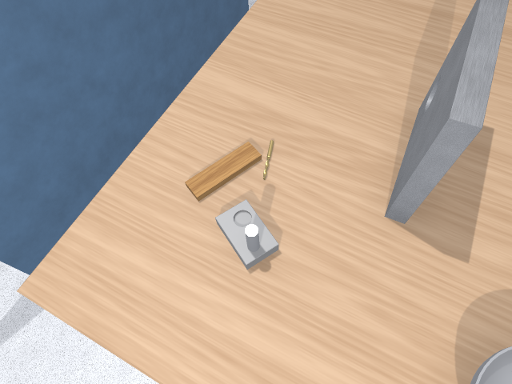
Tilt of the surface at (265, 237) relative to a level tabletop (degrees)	0
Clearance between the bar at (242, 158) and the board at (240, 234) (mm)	36
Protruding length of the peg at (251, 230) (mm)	41
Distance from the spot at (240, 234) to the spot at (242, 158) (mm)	100
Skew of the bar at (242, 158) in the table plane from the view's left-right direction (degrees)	38
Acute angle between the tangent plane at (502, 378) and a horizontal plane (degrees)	35
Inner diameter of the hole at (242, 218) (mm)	20
